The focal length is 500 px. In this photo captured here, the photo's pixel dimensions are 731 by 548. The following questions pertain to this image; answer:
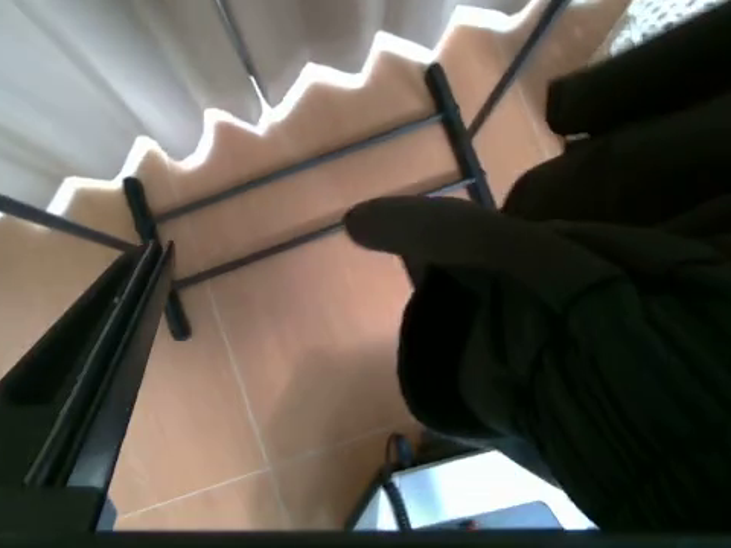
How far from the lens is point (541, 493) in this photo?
86.1 cm

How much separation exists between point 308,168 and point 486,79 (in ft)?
1.526

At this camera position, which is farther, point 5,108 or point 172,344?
point 172,344

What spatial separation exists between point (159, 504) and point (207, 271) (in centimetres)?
53.6

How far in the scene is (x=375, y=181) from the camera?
1.169 meters

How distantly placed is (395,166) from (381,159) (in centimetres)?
3.7

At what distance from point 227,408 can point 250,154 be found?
59.3 centimetres

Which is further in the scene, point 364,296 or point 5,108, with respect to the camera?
point 364,296

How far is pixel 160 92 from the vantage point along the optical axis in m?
0.911

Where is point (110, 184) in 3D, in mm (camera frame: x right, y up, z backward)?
(-615, 216, -1145)

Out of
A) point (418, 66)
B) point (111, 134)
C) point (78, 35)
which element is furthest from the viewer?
point (418, 66)

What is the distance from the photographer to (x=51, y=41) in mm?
693

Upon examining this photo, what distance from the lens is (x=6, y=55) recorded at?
0.678 metres

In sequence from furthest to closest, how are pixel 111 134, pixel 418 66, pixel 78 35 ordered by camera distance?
pixel 418 66 > pixel 111 134 > pixel 78 35

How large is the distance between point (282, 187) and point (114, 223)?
1.348ft

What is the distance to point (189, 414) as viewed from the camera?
1099 mm

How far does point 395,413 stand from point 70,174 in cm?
93.1

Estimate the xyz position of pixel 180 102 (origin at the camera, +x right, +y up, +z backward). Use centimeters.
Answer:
(-38.1, 35.3, -99.1)

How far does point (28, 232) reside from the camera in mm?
1129

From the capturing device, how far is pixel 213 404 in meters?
1.105

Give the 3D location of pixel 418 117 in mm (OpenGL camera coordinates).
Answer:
(119, 366, -1184)

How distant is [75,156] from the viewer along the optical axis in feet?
3.365

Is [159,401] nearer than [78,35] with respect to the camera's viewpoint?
No
